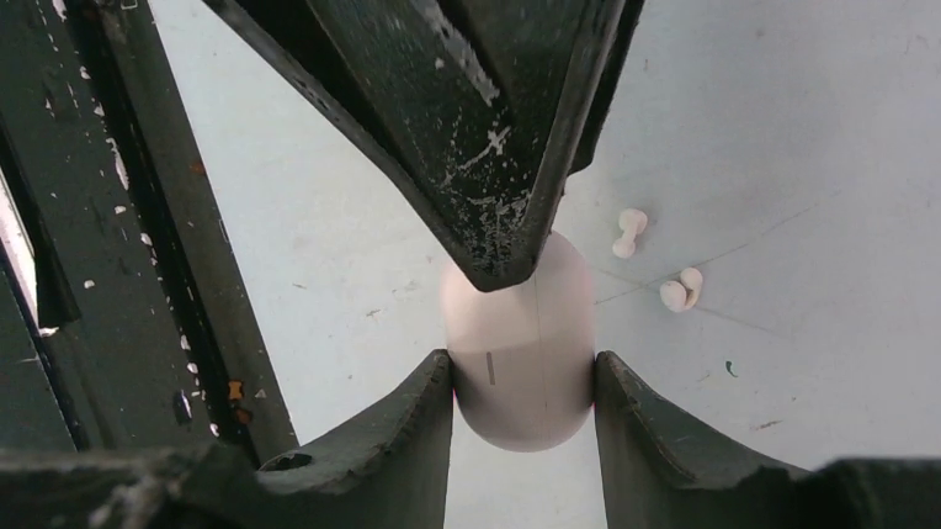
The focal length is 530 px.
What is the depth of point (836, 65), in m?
0.328
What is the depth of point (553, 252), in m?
0.133
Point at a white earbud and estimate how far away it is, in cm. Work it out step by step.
Location: (632, 216)
Edge pixels: (616, 256), (637, 210)
Apparent size = √((637 - 616)² + (256 - 210)²) = 51 px
Real size ≈ 2.8 cm
Depth = focal length × real size / apparent size = 530 × 2.8 / 51 = 29.1 cm
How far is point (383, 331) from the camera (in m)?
0.284
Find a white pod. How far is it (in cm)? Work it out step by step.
Location: (520, 329)
Edge pixels: (449, 355), (592, 335)
Apparent size = √((592 - 449)² + (355 - 335)²) = 144 px
Real size ≈ 3.7 cm
Depth = focal length × real size / apparent size = 530 × 3.7 / 144 = 13.6 cm
